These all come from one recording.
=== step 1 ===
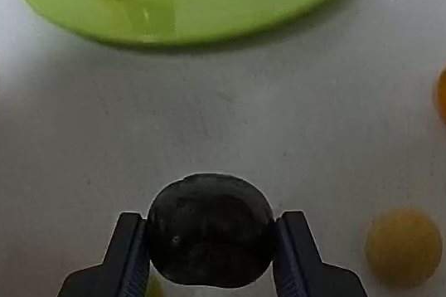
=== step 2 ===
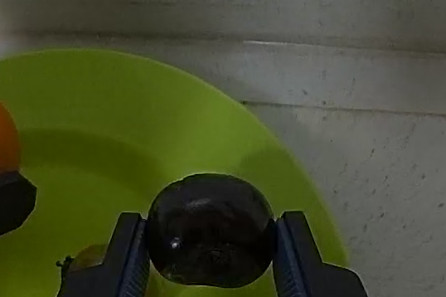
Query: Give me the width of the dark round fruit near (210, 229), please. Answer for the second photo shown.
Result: 1.2 inches.
